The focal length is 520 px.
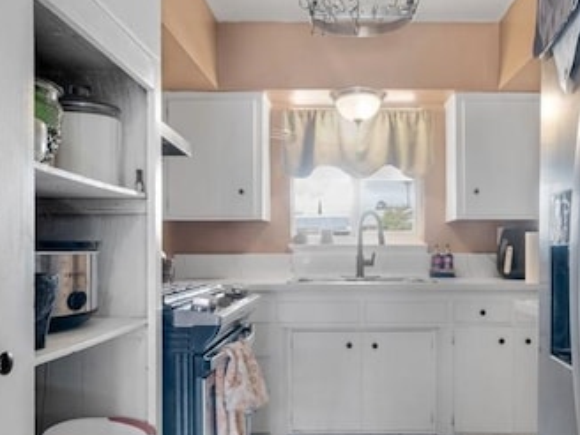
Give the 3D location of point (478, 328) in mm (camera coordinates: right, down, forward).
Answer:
(1078, 632, 2821)

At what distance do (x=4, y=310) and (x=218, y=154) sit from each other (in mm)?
2523

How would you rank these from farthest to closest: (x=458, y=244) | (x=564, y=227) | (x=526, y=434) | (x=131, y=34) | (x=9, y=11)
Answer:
(x=458, y=244), (x=526, y=434), (x=131, y=34), (x=564, y=227), (x=9, y=11)

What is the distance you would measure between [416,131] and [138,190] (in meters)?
2.47

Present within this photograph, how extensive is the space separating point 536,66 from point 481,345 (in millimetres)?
1559

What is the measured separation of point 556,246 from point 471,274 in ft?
7.83

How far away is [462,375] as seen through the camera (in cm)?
282

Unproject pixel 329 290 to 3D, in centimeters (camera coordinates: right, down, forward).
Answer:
(24, 42, 293)

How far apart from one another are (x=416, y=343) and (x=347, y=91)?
1483 millimetres

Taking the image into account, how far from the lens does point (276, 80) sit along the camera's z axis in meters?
3.22

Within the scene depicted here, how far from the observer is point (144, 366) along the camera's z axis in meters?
1.39

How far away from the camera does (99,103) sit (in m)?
1.34

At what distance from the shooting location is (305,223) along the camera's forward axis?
12.1 ft

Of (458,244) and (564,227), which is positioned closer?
(564,227)

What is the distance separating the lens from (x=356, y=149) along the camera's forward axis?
3.53m

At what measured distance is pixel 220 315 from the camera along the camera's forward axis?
1.59 metres

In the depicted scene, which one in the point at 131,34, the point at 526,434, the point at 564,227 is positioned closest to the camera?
the point at 564,227

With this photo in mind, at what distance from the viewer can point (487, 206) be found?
310 centimetres

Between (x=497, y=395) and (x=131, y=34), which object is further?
(x=497, y=395)

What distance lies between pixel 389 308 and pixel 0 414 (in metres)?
2.34

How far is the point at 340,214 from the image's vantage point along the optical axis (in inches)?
145

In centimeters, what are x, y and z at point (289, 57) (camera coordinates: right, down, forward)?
(1, -96, 322)

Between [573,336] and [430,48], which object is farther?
[430,48]
